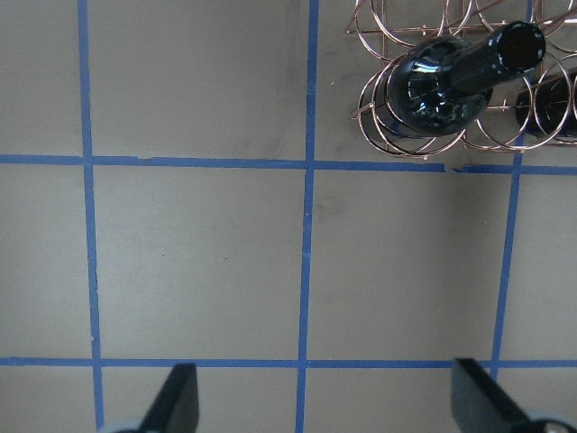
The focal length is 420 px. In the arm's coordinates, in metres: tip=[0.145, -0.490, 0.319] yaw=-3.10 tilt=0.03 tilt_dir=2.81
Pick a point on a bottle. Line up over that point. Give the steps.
Bottle: pixel (437, 90)
Where the gripper would land: (294, 238)
Offset right in the picture: about 0.093 m
Offset up in the picture: about 0.129 m
Picture right, in the arm's axes = (cos(yaw), sin(yaw)) = (cos(-3.10), sin(-3.10)) = (-0.999, -0.042)
Picture up, in the arm's axes = (-sin(yaw), cos(yaw)) = (0.042, -0.999)
Move = offset right * picture right + offset up * picture up = 0.093 * (-0.999, -0.042) + 0.129 * (0.042, -0.999) = (-0.087, -0.133) m
New position = tip + move = (0.145, -0.490) + (-0.087, -0.133) = (0.058, -0.623) m
Distance to move = sqrt((-0.087)^2 + (-0.133)^2) = 0.159 m
Lined up already (within 0.02 m)? 0.159 >= 0.02, so no
